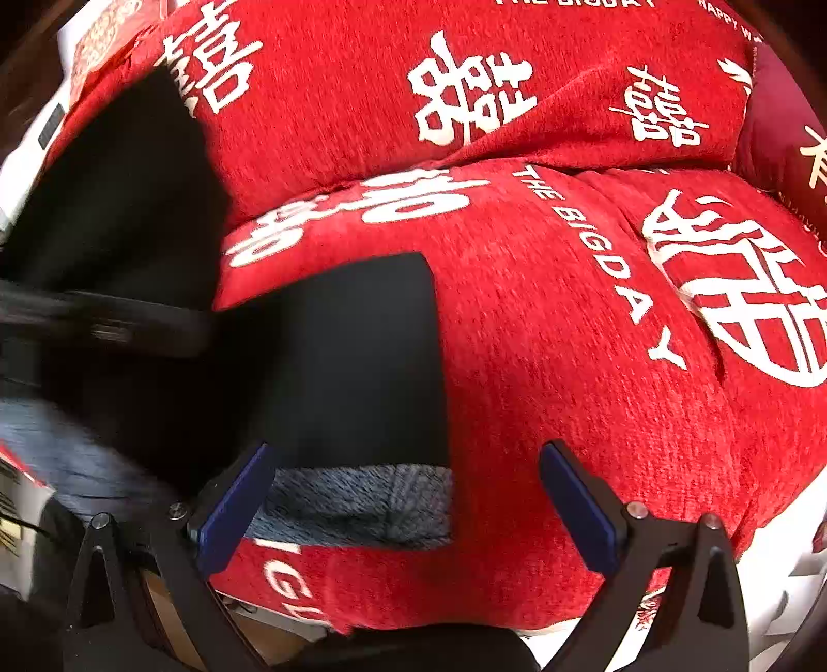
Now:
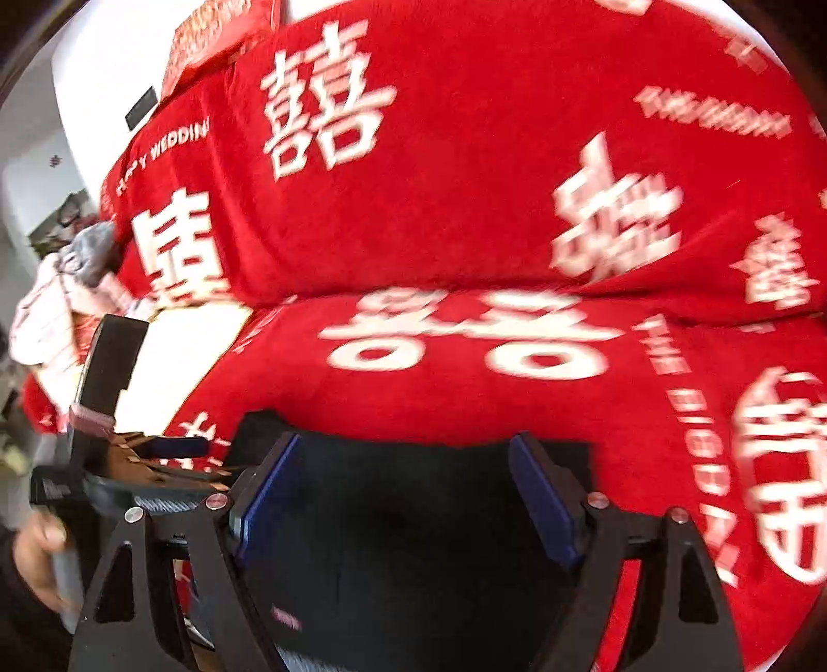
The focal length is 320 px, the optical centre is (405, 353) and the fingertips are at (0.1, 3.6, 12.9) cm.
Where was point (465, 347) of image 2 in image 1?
[340, 218]
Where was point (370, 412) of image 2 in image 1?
[256, 283]
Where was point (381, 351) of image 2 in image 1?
[270, 243]
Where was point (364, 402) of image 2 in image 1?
[252, 279]
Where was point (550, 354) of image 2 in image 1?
[419, 203]
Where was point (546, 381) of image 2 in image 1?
[413, 220]
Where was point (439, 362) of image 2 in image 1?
[317, 233]
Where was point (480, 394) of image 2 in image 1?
[352, 245]
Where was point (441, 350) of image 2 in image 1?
[319, 226]
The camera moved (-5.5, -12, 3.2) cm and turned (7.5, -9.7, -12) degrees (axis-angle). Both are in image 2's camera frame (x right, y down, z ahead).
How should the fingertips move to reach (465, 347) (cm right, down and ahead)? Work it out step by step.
In image 1: (340, 218)
Lens distortion: too large to triangulate
Estimated depth ≈ 36.6 cm
Right of the camera = (x - centre x) × depth / focal length = (465 - 405) × 36.6 / 320 = 6.9 cm
Down from the camera = (y - centre y) × depth / focal length = (347 - 353) × 36.6 / 320 = -0.7 cm
From the fingertips = (right, down, depth) - fingertips = (6.9, -0.7, 36.6) - (0.1, 3.6, 12.9) = (6.8, -4.3, 23.7) cm
Between the fingers? no
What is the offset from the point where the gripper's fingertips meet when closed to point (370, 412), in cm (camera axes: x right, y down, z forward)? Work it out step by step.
In image 1: (256, 283)
Lens distortion: too large to triangulate
Estimated depth ≈ 31.7 cm
Right of the camera ≈ -3.6 cm
Down from the camera ≈ 6.0 cm
From the fingertips = (right, down, depth) - fingertips = (-3.6, 6.0, 31.7) - (0.1, 3.6, 12.9) = (-3.7, 2.4, 18.8) cm
Between the fingers? no
